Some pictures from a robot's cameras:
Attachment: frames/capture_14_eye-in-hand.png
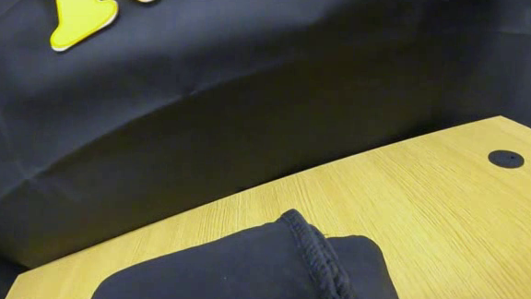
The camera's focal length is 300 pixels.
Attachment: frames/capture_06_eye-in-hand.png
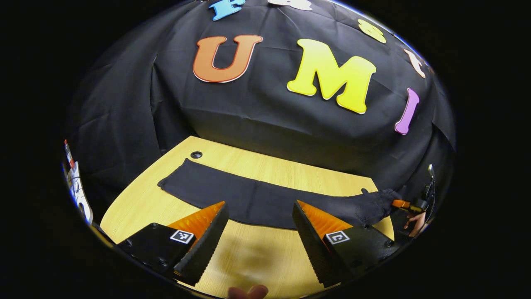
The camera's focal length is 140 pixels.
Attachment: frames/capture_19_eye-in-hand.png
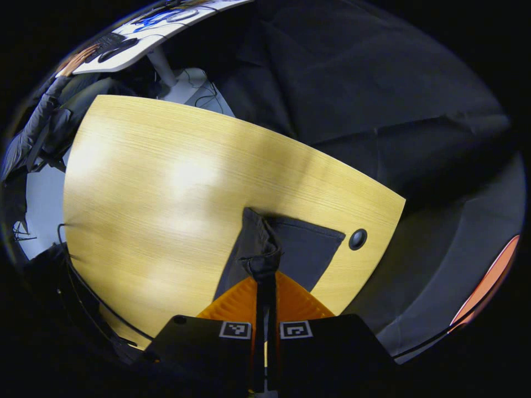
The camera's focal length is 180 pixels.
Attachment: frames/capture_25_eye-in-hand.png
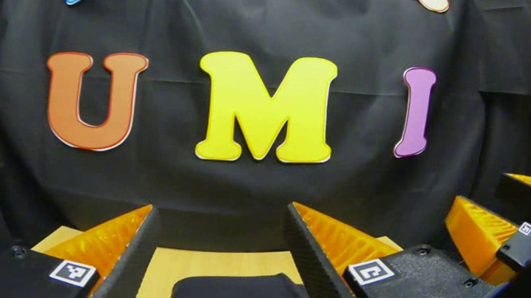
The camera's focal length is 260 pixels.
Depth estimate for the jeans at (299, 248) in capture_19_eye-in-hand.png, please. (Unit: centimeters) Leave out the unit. 25.4
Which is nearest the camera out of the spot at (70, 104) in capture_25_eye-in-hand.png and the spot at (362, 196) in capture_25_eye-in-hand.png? spot at (70, 104) in capture_25_eye-in-hand.png
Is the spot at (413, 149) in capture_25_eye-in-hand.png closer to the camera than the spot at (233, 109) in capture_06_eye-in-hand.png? nope
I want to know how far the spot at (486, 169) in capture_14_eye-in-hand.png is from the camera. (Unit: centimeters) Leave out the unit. 31.9
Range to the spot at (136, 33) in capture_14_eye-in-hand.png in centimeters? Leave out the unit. 33.0
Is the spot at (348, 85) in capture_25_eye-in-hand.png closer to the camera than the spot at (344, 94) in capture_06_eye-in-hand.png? nope
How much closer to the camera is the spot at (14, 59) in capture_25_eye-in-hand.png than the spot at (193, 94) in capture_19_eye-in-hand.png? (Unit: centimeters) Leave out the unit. 38.7
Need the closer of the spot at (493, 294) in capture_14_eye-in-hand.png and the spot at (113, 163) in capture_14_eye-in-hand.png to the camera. spot at (493, 294) in capture_14_eye-in-hand.png
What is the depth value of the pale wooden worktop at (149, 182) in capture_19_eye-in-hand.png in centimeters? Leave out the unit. 18.1
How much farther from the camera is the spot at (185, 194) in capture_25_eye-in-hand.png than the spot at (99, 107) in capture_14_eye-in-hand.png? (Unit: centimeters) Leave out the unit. 24.0
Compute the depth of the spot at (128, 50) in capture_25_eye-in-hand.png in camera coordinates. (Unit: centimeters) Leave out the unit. 50.3
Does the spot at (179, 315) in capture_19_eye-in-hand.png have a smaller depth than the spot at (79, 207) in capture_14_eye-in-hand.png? yep
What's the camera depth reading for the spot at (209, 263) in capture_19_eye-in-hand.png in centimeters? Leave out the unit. 22.6
